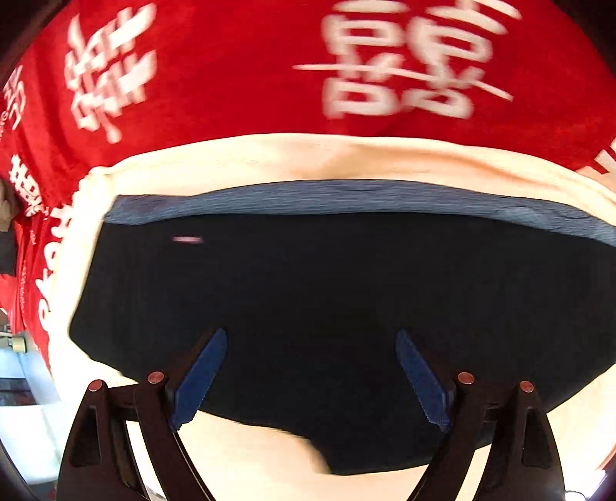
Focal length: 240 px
Give me the range from the camera to the dark navy pants located at column 308, row 278.
19.1cm.
distance camera the surface at column 447, row 291
16.8cm.
How far is the surface at column 402, row 241 located from the dark navy pants located at column 308, row 278?
8.2cm.
How far does the surface at column 354, row 343 lie from the point of view of this shot?
17.2cm.
The surface at column 128, row 228 closer than the surface at column 328, row 325? Answer yes or no.
No.
Under 38cm from the camera, the surface at column 402, row 241? Answer yes or no.
Yes.
